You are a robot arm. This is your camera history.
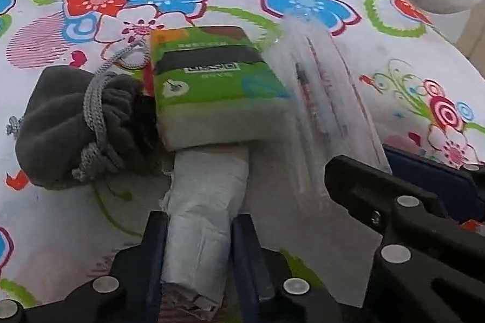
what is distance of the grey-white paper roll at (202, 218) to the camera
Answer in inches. About 4.4 inches
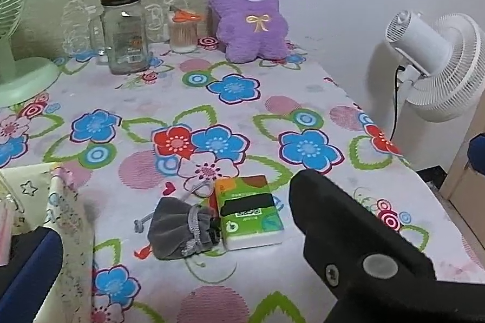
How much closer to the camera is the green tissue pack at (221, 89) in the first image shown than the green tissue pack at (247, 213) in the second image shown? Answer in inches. 6.3 inches
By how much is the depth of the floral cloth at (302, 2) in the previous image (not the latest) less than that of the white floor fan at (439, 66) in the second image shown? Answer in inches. 14.7 inches
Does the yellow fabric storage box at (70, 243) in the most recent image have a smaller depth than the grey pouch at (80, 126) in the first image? No
